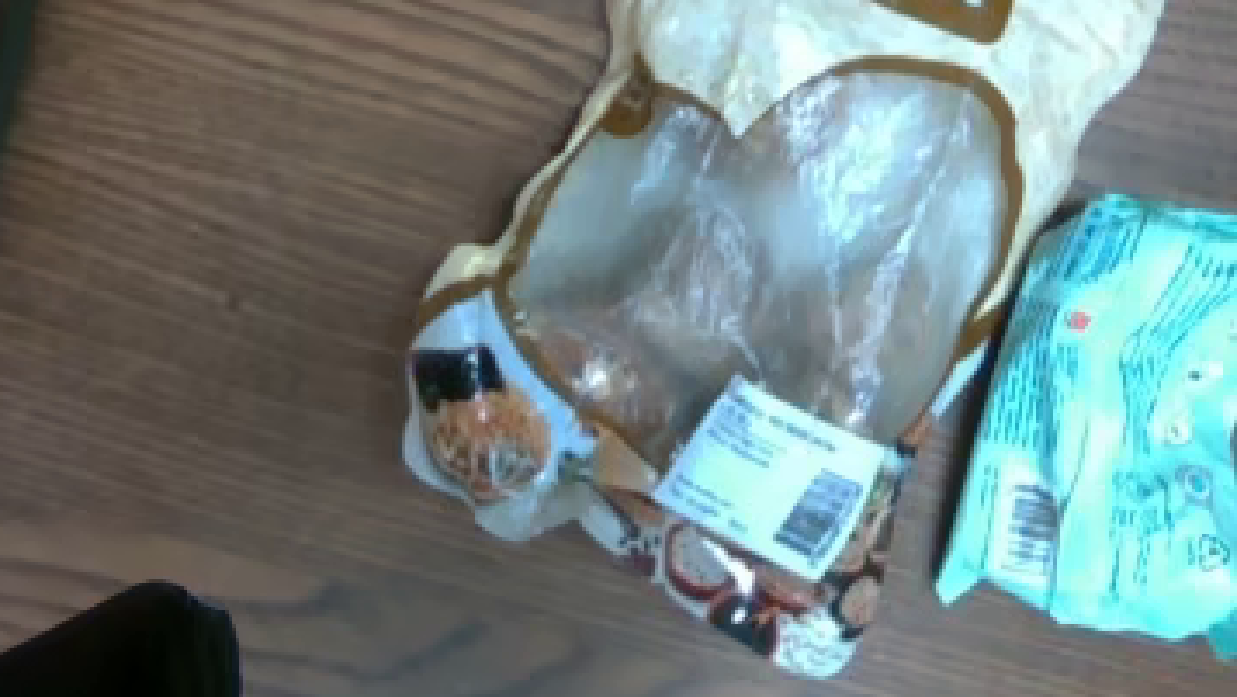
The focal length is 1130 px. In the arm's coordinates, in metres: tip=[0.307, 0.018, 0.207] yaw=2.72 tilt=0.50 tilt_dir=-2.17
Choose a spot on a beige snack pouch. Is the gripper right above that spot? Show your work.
Beige snack pouch: pixel (694, 351)
Where the gripper would land: (681, 416)
Error right in the image ≈ 0.004 m
Error up in the image ≈ 0.016 m
Image right, in the arm's axes = (cos(yaw), sin(yaw)) = (cos(2.72), sin(2.72)) = (-0.912, 0.409)
Image up, in the arm's axes = (-sin(yaw), cos(yaw)) = (-0.409, -0.912)
Move = error right · image right + error up · image up = 0.004 · (-0.912, 0.409) + 0.016 · (-0.409, -0.912) = (-0.010, -0.013) m
Target = tip + move = (0.307, 0.018) + (-0.010, -0.013) = (0.297, 0.005) m
Distance to move = √((-0.010)² + (-0.013)²) = 0.016 m
Lined up (within 0.02 m)? 0.016 < 0.02, so yes
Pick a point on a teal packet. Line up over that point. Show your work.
Teal packet: pixel (1172, 289)
Where the gripper would land: (681, 416)
Error right in the image ≈ 0.125 m
Error up in the image ≈ 0.032 m
Image right, in the arm's axes = (cos(yaw), sin(yaw)) = (cos(2.72), sin(2.72)) = (-0.912, 0.409)
Image up, in the arm's axes = (-sin(yaw), cos(yaw)) = (-0.409, -0.912)
Move = error right · image right + error up · image up = 0.125 · (-0.912, 0.409) + 0.032 · (-0.409, -0.912) = (-0.127, 0.022) m
Target = tip + move = (0.307, 0.018) + (-0.127, 0.022) = (0.180, 0.040) m
Distance to move = √((-0.127)² + 0.022²) = 0.129 m
Lined up already (within 0.02 m)? 0.129 ≥ 0.02, so no
